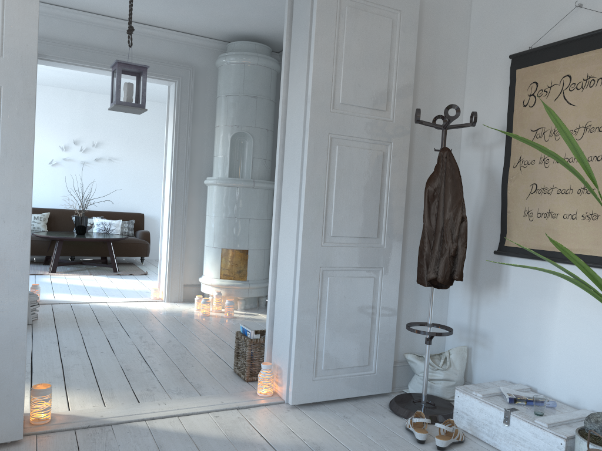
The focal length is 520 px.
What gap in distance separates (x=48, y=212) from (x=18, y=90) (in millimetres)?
6896

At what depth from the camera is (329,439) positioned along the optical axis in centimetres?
246

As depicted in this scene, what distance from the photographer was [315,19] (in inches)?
106

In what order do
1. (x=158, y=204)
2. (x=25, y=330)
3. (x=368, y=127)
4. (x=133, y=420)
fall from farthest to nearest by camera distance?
(x=158, y=204), (x=368, y=127), (x=133, y=420), (x=25, y=330)

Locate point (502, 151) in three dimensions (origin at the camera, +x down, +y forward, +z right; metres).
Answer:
(-0.48, 3.02, 1.17)

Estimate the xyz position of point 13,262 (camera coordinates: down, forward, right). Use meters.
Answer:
(0.11, 2.15, -1.19)

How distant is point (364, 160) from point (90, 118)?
23.7 ft

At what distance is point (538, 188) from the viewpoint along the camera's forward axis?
276cm

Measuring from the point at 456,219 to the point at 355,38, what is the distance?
1.11 meters

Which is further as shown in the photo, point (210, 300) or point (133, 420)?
point (210, 300)

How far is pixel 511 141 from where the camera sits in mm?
2922

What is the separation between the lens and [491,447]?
248cm

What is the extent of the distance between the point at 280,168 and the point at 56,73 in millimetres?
5979

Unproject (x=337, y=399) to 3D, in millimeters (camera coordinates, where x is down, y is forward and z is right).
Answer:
(921, 2926, 203)

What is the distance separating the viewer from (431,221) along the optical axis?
9.04ft

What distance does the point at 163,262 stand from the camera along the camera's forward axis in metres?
5.65

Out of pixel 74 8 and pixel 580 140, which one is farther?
pixel 74 8

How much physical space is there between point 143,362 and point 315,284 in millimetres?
1417

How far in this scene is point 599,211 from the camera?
246 cm

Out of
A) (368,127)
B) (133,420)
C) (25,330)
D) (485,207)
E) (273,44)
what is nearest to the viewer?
(25,330)

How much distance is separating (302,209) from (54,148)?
7185 mm

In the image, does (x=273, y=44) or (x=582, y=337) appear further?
(x=273, y=44)

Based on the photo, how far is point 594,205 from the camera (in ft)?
8.14
